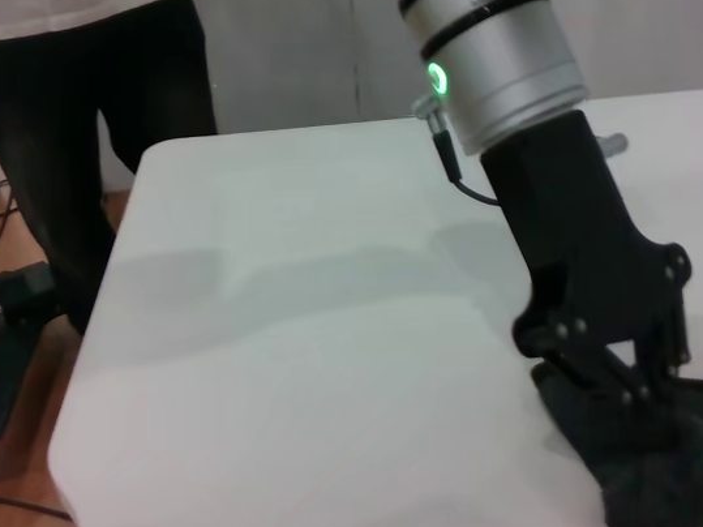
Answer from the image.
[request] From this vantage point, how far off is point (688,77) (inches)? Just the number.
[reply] 52.7
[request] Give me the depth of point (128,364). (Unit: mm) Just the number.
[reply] 439
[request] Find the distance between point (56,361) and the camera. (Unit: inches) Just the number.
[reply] 63.9
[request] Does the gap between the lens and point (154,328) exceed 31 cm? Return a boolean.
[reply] true
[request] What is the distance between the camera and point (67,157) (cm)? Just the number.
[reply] 134.3
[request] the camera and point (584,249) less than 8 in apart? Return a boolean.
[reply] false
